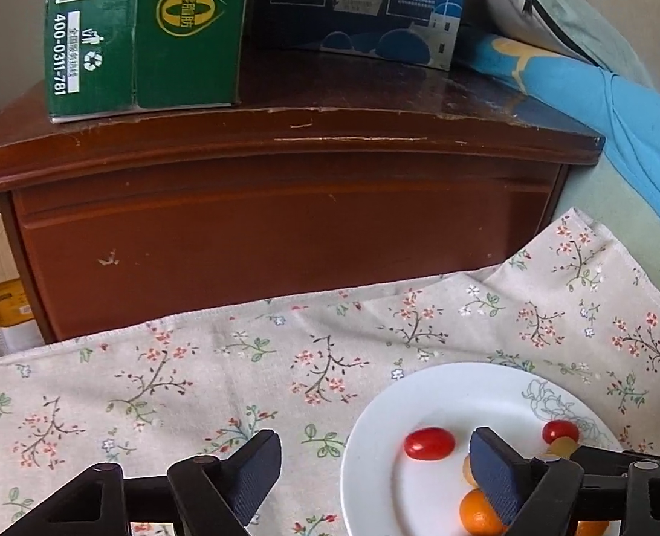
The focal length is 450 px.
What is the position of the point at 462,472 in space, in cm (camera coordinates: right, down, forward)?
(8.0, 12.5, 24.8)

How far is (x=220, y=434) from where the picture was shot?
262mm

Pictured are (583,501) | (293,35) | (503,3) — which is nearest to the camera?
(583,501)

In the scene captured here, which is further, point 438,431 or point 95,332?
point 95,332

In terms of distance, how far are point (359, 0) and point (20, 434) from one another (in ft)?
1.680

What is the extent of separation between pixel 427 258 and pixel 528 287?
11.0 centimetres

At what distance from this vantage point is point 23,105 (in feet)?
0.899

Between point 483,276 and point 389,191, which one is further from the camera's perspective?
point 483,276

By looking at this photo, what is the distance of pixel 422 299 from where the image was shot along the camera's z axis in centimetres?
38.5

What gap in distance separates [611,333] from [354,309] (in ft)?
0.736

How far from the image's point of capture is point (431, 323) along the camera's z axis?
364 millimetres

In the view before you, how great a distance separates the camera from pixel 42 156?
0.216 metres

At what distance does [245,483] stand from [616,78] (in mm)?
434

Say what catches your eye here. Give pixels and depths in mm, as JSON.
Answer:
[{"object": "wooden cabinet", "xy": [280, 202], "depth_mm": 306}, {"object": "white plate", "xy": [377, 492], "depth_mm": 228}, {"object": "green carton", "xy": [147, 15], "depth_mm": 199}, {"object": "floral cloth", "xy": [165, 384], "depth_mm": 289}, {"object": "cherry tomato", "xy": [430, 442], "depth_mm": 253}]

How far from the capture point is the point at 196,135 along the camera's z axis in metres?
0.243

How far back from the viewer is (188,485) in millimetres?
85

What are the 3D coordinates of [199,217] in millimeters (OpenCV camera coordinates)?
(-86, -35, 291)

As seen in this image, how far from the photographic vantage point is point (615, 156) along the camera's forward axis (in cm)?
33.3
